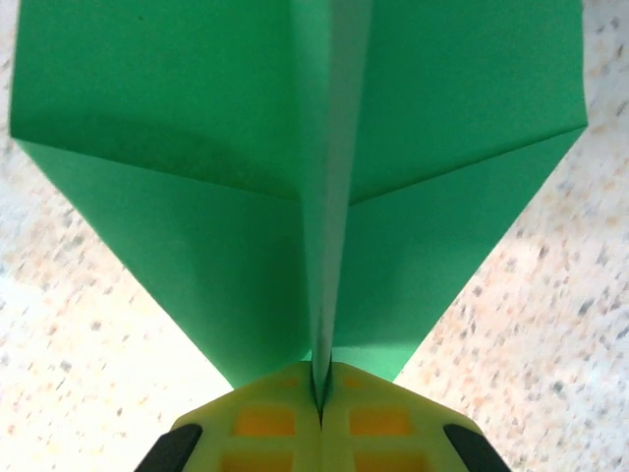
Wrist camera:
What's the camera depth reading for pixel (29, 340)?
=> ~15.4 centimeters
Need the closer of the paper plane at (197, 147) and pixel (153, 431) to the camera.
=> the paper plane at (197, 147)
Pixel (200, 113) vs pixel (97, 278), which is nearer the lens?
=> pixel (200, 113)
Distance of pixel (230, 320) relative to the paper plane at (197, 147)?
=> ~4.5 centimeters
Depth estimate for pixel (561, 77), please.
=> ~9.8 centimeters
